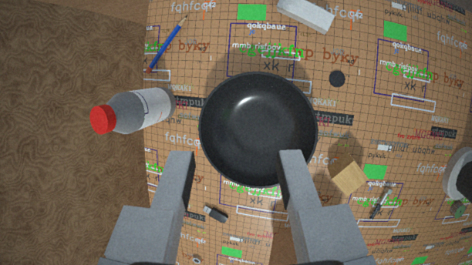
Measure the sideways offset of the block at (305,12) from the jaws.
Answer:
3.2 in right
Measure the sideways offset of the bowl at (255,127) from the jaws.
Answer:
1.1 in right
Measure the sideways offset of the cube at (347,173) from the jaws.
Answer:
5.4 in right
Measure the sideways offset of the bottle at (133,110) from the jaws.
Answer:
4.4 in left
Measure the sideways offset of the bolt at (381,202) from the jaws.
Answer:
8.5 in right
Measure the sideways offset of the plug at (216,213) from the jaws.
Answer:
1.2 in left
